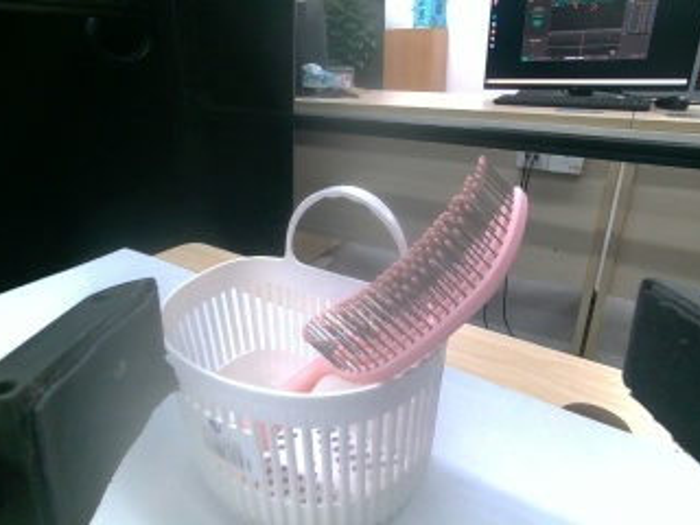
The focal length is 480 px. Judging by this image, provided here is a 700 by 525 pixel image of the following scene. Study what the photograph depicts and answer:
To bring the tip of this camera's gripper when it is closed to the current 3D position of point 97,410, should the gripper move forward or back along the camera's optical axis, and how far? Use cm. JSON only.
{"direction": "back", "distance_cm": 4.9}

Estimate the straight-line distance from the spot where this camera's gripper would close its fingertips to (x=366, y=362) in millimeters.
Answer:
99

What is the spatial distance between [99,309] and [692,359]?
9.1 cm

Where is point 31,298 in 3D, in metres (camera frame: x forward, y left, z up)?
(0.488, 0.330, -0.037)

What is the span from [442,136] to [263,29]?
58.5cm

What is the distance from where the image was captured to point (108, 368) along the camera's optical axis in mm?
66

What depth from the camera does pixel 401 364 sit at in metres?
0.194

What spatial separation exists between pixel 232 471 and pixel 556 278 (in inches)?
52.92

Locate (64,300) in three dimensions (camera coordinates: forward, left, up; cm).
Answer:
(48.3, 29.2, -3.9)

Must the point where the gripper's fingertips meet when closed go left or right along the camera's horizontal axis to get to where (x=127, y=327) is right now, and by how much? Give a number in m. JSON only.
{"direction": "left", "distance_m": 0.042}

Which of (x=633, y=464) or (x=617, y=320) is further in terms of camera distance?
(x=617, y=320)

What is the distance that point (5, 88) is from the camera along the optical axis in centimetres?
116.7

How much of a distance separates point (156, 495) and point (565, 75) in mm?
1663

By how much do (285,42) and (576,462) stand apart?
4.029ft

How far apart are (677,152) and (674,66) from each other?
2.304ft

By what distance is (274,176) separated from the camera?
4.577 ft

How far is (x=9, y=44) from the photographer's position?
1.154 m

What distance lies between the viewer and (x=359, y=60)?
4200 mm

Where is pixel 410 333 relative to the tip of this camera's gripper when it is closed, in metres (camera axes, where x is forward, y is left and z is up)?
(0.082, -0.016, -0.023)

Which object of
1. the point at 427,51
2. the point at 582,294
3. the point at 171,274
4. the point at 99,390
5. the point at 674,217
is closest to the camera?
the point at 99,390

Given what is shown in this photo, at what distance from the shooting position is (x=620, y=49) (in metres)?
1.413

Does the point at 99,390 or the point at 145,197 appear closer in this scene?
the point at 99,390

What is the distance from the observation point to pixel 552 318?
1624 mm

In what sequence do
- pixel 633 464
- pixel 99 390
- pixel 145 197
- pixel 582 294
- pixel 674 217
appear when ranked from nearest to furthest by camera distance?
1. pixel 99 390
2. pixel 633 464
3. pixel 674 217
4. pixel 582 294
5. pixel 145 197

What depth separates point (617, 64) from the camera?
1.431 metres

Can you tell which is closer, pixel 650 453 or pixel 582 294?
pixel 650 453

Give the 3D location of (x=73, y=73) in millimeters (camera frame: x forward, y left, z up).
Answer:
(1301, 764, 523)
